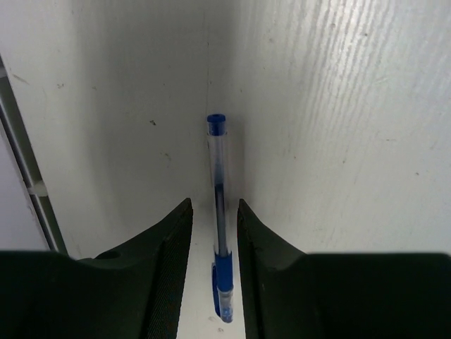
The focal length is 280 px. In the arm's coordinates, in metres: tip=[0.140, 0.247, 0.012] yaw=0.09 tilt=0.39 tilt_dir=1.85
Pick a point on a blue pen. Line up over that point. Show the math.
Blue pen: at (221, 268)
Spot straight below the gripper: (214, 204)
Error right in the picture ≈ 0.005 m
Error up in the picture ≈ -0.048 m
Picture right, in the arm's axes = (cos(yaw), sin(yaw)) = (cos(0.09), sin(0.09)) = (0.996, 0.090)
Picture up, in the arm's axes = (-sin(yaw), cos(yaw)) = (-0.090, 0.996)
Move = error right · picture right + error up · picture up = 0.005 · (0.996, 0.090) + (-0.048) · (-0.090, 0.996) = (0.009, -0.047) m
Target = tip + move = (0.140, 0.247) + (0.009, -0.047) = (0.149, 0.200) m
Distance to move = √(0.009² + (-0.047)²) = 0.048 m
Lined up before the move (within 0.02 m)? 0.048 ≥ 0.02, so no
